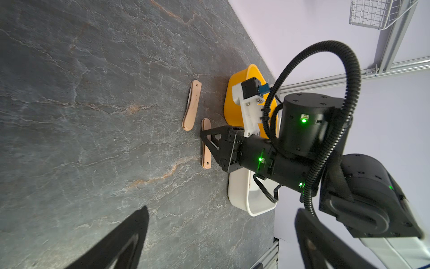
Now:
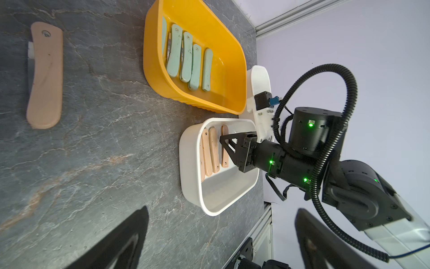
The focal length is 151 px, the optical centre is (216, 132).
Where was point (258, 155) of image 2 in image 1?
moved
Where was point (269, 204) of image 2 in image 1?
[277, 240]
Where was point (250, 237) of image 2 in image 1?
[261, 263]
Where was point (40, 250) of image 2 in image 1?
[170, 197]
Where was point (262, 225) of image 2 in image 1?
[270, 258]
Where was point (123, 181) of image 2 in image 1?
[204, 173]
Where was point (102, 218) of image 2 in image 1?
[192, 192]
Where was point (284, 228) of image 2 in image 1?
[290, 268]
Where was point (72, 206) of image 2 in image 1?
[184, 178]
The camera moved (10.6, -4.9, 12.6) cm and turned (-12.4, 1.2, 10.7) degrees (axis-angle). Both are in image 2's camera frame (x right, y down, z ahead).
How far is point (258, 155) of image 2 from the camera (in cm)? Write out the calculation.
Same point in image 1: it moved, so can't triangulate
Depth by eye ≈ 27.1 cm
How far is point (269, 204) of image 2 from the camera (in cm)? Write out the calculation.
Same point in image 1: (277, 240)
Lens distortion: small, but non-square pixels can throw off triangulation
Depth by eye ≈ 70.2 cm
